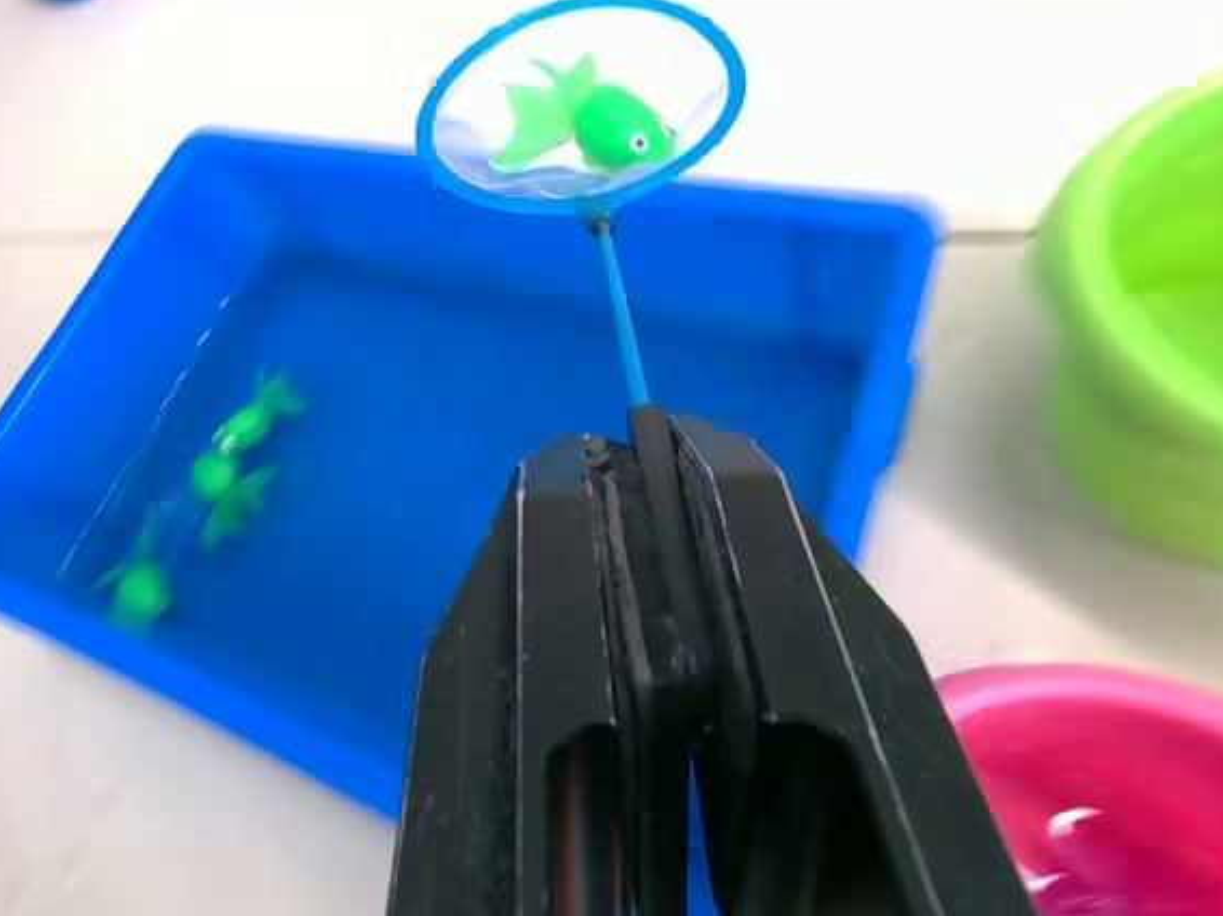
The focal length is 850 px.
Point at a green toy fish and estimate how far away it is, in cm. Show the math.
Pixel: (614, 128)
Edge pixels: (583, 57), (583, 156)
Span in pixels = 156 - 57 = 99 px
Physical span ≈ 2.1 cm
Distance = focal length * physical span / span in pixels = 850 * 2.1 / 99 = 18.0 cm
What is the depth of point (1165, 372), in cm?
16.6
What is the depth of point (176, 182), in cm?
32.5
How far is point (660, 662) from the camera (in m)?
0.06
